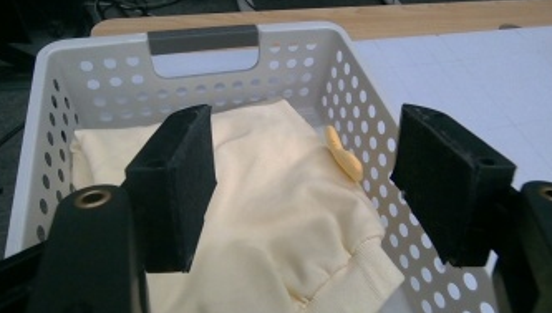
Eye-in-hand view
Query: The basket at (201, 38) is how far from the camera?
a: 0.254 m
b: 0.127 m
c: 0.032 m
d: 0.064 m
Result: a
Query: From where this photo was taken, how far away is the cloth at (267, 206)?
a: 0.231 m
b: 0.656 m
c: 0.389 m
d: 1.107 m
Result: a
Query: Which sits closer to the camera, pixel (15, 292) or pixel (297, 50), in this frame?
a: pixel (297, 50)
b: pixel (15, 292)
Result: b
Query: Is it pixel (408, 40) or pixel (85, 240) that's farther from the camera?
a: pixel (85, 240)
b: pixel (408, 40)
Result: b
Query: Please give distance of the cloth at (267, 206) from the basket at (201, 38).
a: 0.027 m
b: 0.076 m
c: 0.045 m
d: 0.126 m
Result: d
